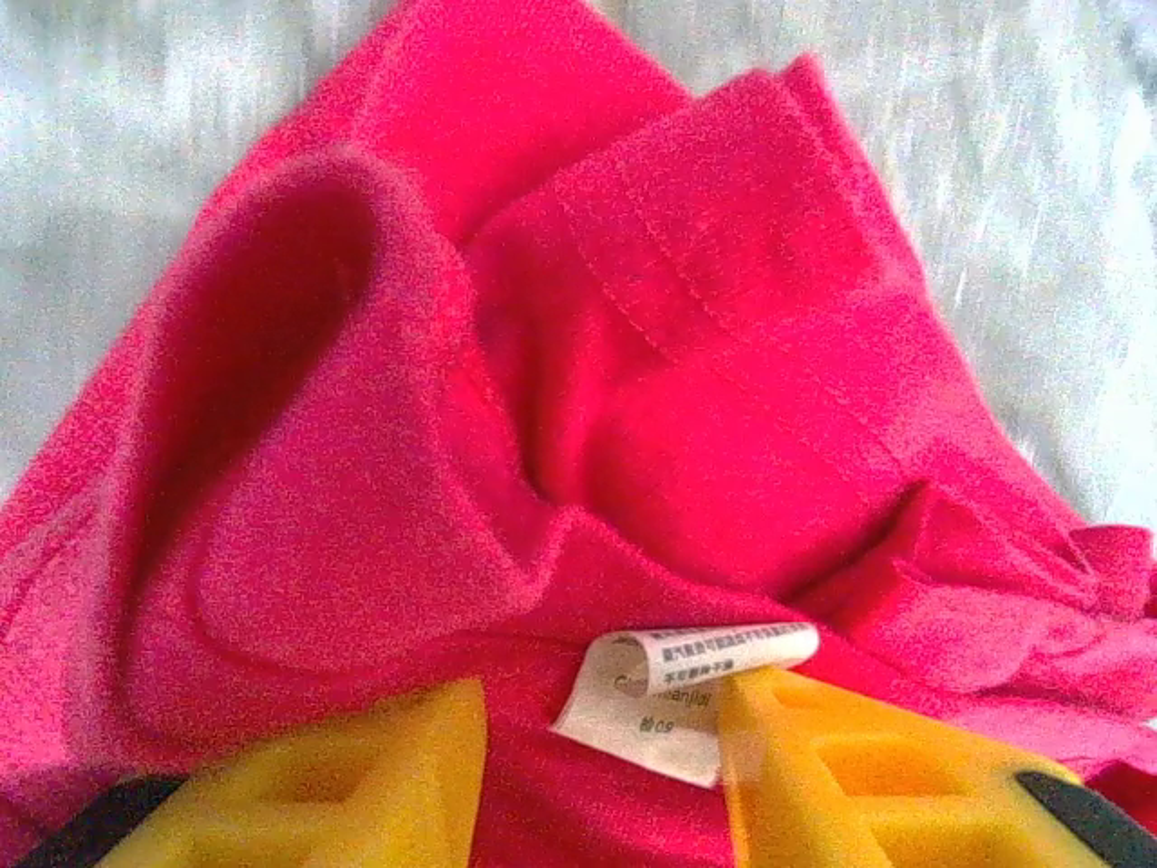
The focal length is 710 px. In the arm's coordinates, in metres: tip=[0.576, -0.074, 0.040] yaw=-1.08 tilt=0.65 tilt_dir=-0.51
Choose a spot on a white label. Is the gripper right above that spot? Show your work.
White label: at (640, 706)
Spot straight below the gripper: (597, 702)
Gap right in the image ≈ 0.003 m
Gap up in the image ≈ 0.001 m
Image right, in the arm's axes = (cos(yaw), sin(yaw)) = (cos(-1.08), sin(-1.08)) = (0.471, -0.882)
Image up, in the arm's axes = (-sin(yaw), cos(yaw)) = (0.882, 0.471)
Move = gap right × image right + gap up × image up = 0.003 × (0.471, -0.882) + 0.001 × (0.882, 0.471) = (0.002, -0.002) m
Target = tip + move = (0.576, -0.074) + (0.002, -0.002) = (0.578, -0.076) m
Distance to move = √(0.002² + (-0.002)²) = 0.003 m
Lined up (within 0.02 m)? 0.003 < 0.02, so yes
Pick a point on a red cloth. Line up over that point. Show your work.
Red cloth: at (545, 351)
Spot straight below the gripper: (597, 702)
Gap right in the image ≈ -0.004 m
Gap up in the image ≈ 0.045 m
Image right, in the arm's axes = (cos(yaw), sin(yaw)) = (cos(-1.08), sin(-1.08)) = (0.471, -0.882)
Image up, in the arm's axes = (-sin(yaw), cos(yaw)) = (0.882, 0.471)
Move = gap right × image right + gap up × image up = -0.004 × (0.471, -0.882) + 0.045 × (0.882, 0.471) = (0.038, 0.025) m
Target = tip + move = (0.576, -0.074) + (0.038, 0.025) = (0.614, -0.049) m
Distance to move = √(0.038² + 0.025²) = 0.045 m
Lined up before moving (within 0.02 m)? 0.045 ≥ 0.02, so no
